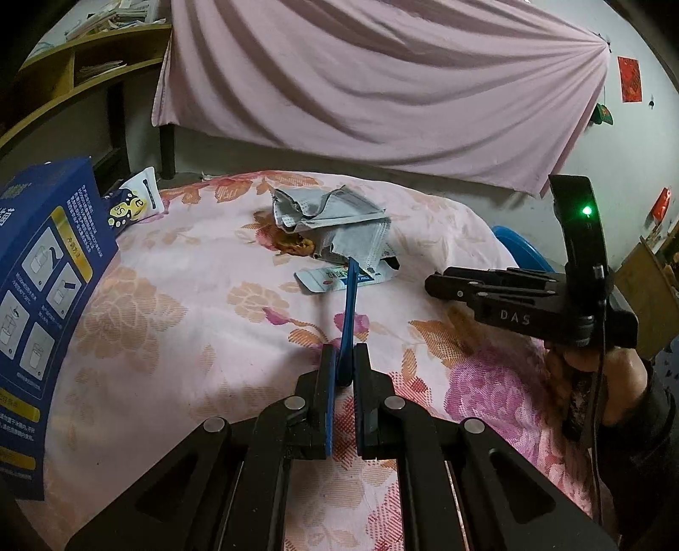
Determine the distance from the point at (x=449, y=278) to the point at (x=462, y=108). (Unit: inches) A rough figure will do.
38in
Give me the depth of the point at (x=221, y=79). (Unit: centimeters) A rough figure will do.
58cm
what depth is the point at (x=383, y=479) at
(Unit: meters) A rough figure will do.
0.09m
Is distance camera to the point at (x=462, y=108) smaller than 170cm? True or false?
true
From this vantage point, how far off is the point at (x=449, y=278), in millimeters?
192mm
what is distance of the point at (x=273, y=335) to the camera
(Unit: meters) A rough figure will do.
0.13m
